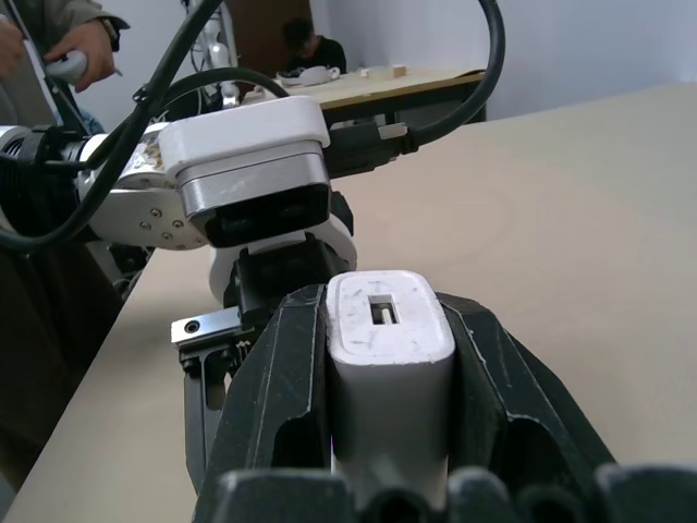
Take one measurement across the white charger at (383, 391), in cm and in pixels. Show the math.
Actual size ≈ 1.9 cm
Edges: (333, 394), (450, 388)
Apparent size = √((450 − 333)² + (394 − 388)²) = 117 px
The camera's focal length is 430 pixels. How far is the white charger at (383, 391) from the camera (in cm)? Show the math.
Distance = focal length × actual size / apparent size = 430 × 1.9 / 117 = 7.0 cm
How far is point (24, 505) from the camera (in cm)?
16.5
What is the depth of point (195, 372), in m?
0.141
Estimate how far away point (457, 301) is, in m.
0.085
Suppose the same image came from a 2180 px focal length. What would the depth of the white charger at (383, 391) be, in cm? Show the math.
Distance = focal length × actual size / apparent size = 2180 × 1.9 / 117 = 35.4 cm
